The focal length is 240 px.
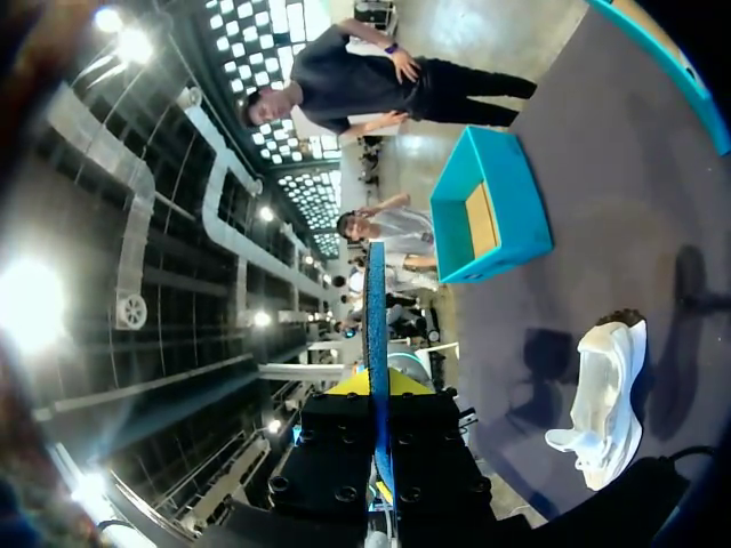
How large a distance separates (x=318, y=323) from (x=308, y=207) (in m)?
3.598

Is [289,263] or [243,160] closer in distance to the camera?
[243,160]

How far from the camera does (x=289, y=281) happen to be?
22.690 feet

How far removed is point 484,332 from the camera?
71.3 centimetres

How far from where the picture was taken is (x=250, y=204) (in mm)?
5752

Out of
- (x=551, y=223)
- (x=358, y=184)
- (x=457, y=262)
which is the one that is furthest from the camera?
(x=358, y=184)

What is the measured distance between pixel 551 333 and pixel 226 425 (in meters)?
5.980

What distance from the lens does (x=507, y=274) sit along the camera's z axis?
574 millimetres

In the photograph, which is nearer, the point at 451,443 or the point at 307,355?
the point at 451,443

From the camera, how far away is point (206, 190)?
3886 millimetres

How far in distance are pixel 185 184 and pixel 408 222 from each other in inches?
178.25

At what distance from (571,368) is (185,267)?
5.281 m

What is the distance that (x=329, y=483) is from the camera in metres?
0.049

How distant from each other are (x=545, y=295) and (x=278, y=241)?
7.398 meters

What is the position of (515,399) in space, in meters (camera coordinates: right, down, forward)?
(0.357, 0.316, 0.513)

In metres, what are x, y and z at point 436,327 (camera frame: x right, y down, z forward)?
(0.850, 0.715, 3.587)

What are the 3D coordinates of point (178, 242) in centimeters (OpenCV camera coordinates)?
(-383.1, -71.8, 330.8)

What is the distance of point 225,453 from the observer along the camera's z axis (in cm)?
340.2

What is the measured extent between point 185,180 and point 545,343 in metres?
5.425

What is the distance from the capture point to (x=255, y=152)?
539.8 centimetres

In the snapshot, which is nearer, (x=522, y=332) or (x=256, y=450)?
(x=522, y=332)

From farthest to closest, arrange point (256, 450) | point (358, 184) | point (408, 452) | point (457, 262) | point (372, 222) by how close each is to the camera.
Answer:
point (358, 184)
point (256, 450)
point (372, 222)
point (457, 262)
point (408, 452)

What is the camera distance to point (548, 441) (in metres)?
0.196
